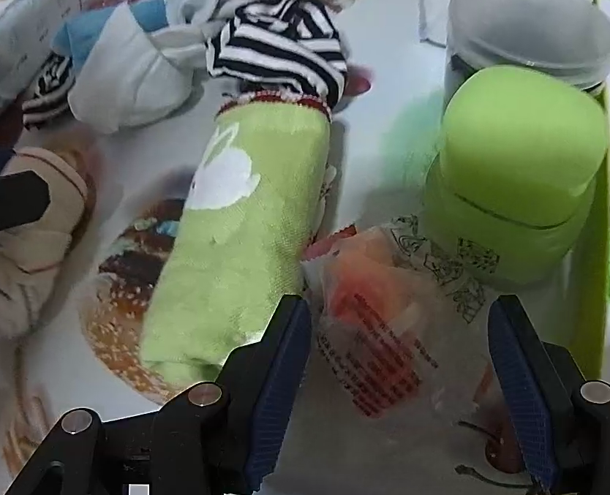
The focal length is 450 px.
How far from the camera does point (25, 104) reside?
0.24m

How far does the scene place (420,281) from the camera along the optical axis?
12.7 cm

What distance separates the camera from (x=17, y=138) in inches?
10.12

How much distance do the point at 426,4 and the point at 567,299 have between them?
16.5 centimetres

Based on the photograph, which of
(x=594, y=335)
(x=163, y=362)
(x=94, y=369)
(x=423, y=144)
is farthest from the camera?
(x=423, y=144)

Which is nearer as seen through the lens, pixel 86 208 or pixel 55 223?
pixel 55 223

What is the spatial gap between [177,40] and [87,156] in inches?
3.18

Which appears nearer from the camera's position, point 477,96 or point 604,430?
point 604,430

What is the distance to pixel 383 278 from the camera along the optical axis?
5.00 inches

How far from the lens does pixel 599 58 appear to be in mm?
122

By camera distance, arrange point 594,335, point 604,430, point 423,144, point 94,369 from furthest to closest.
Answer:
point 423,144 → point 94,369 → point 594,335 → point 604,430

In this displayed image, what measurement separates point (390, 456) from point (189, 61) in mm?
202

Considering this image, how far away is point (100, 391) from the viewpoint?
159 millimetres

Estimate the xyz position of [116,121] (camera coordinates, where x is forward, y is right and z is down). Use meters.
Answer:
(0.210, -0.099, -0.060)

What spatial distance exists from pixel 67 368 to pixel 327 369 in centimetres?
10.9

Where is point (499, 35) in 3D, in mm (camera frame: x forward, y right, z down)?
(136, 68, -75)

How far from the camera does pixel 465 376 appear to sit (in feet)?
0.38

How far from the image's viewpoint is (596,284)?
0.391 feet

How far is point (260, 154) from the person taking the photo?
0.517 feet

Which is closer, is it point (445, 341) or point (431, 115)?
point (445, 341)

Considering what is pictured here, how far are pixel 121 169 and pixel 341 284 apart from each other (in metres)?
0.15

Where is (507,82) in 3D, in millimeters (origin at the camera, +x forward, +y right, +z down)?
(119, 60, -50)

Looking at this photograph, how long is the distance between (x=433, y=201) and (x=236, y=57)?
0.352ft
